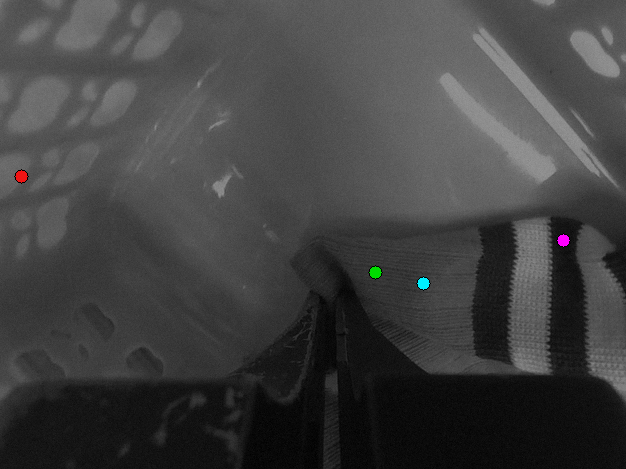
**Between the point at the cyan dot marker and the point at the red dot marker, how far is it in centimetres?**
about 11.5 cm

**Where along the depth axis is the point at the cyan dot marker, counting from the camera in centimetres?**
about 13.7 cm

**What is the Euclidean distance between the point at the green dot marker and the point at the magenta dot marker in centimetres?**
about 6.1 cm

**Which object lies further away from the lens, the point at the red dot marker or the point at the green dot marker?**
the point at the green dot marker

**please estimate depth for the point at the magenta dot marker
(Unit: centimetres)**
about 12.7 cm

